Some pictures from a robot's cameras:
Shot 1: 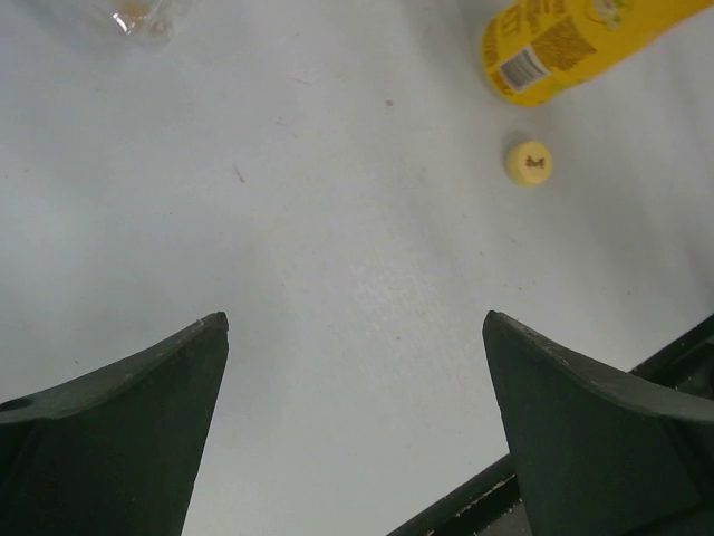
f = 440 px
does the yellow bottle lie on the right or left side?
right

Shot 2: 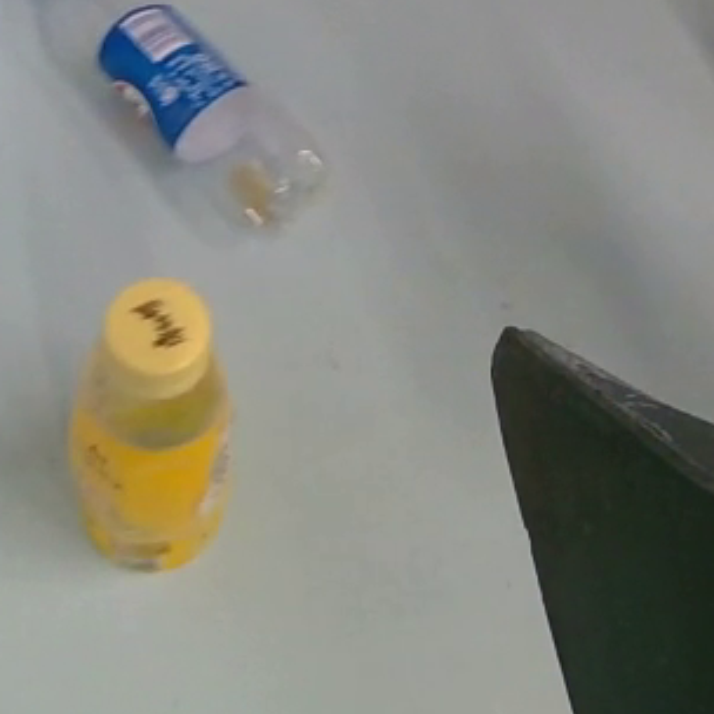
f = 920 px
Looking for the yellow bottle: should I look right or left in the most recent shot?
left

